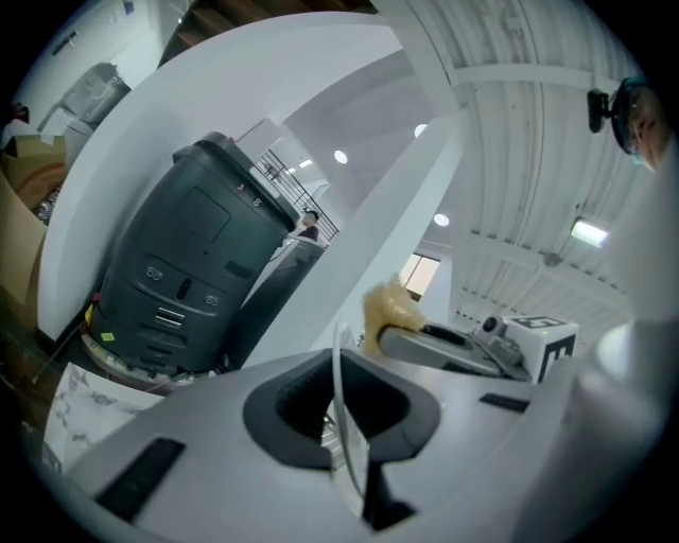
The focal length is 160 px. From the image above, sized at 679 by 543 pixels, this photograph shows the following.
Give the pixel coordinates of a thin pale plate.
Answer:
[350, 420]

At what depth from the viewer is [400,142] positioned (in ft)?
10.954

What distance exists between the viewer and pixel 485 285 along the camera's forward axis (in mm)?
2354

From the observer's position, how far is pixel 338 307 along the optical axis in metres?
0.457

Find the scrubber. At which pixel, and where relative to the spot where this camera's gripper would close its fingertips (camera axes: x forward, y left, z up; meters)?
[393, 307], offset (0.011, -0.036, 0.025)

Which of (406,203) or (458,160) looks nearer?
(406,203)

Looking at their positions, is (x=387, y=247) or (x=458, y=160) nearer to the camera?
(x=387, y=247)

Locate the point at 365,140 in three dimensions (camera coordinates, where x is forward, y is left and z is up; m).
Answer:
(3.721, -0.791, 3.673)

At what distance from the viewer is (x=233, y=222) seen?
0.477 metres

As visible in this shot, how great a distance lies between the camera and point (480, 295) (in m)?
2.670

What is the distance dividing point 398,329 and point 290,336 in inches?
18.61

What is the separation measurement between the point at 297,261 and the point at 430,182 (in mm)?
768

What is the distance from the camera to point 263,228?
0.568 meters

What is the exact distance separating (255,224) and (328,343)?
19.05 inches

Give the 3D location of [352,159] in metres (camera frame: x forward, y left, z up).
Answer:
(4.423, -0.487, 3.514)

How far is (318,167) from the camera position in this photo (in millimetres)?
5127

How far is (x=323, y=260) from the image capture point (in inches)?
24.38

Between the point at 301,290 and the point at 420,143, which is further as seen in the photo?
the point at 420,143

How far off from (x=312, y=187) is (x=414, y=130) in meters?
3.671
